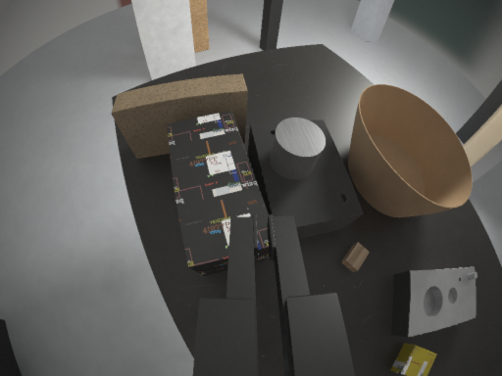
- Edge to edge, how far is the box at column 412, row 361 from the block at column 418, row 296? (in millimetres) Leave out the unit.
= 14
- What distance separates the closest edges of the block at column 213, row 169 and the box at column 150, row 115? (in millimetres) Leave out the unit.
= 15
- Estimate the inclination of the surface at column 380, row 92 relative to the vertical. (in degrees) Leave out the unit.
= 12
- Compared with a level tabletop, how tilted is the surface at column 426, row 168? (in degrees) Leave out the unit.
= 72
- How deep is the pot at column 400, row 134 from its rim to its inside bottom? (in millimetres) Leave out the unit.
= 87
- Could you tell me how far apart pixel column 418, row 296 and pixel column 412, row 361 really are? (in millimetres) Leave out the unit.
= 85
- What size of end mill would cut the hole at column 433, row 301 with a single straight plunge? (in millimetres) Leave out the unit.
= 39
